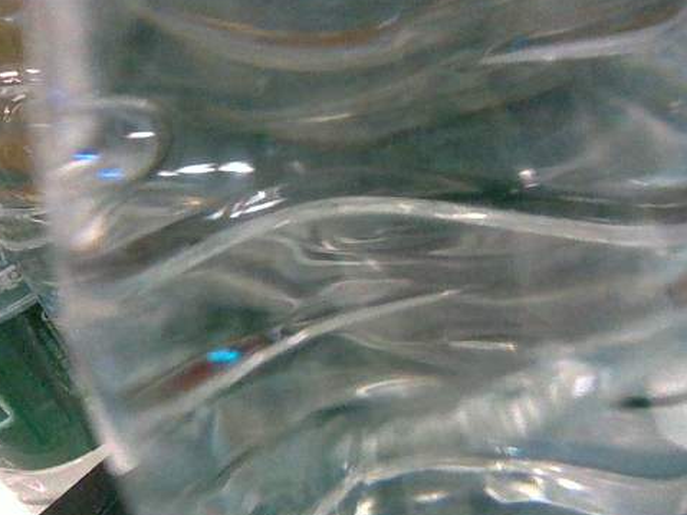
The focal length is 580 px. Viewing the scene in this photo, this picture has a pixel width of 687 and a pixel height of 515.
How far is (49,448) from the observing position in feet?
0.543

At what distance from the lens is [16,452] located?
0.166 meters

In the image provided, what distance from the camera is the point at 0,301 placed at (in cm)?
13.9

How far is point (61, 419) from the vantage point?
0.161m

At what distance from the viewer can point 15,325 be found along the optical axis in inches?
5.66
